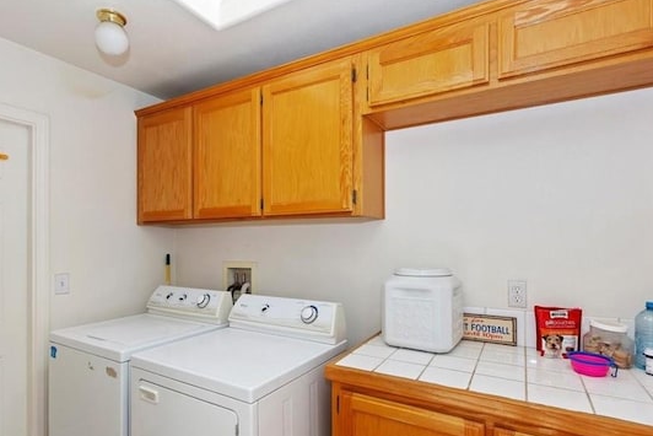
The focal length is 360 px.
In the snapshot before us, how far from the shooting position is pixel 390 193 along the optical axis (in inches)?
76.5

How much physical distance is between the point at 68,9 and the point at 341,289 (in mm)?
1848

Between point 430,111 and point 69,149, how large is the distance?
6.53 ft

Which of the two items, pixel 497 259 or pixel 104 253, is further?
pixel 104 253

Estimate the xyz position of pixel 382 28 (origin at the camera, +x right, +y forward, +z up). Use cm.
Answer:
(26, 180, 90)

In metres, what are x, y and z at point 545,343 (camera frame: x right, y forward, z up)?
(0.88, 1.48, -0.50)

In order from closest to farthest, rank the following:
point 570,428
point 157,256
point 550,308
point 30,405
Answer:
1. point 570,428
2. point 550,308
3. point 30,405
4. point 157,256

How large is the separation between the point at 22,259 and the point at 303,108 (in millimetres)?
1698

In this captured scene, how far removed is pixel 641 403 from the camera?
1.03 meters

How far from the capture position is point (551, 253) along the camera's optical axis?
1582 millimetres

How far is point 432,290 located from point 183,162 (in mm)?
1597

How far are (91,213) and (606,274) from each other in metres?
2.64

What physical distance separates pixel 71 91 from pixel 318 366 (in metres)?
2.06

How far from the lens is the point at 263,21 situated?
1688 millimetres

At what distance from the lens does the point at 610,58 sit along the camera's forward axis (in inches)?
49.1

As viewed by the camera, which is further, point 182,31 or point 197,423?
point 182,31

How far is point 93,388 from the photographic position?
1563 millimetres

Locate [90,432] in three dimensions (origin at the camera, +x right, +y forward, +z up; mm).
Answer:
(-1079, 1568, -982)

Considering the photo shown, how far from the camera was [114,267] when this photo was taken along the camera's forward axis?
2.26 meters

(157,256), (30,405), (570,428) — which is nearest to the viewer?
(570,428)

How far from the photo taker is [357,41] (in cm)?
176

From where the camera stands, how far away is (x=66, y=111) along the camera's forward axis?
2.06m
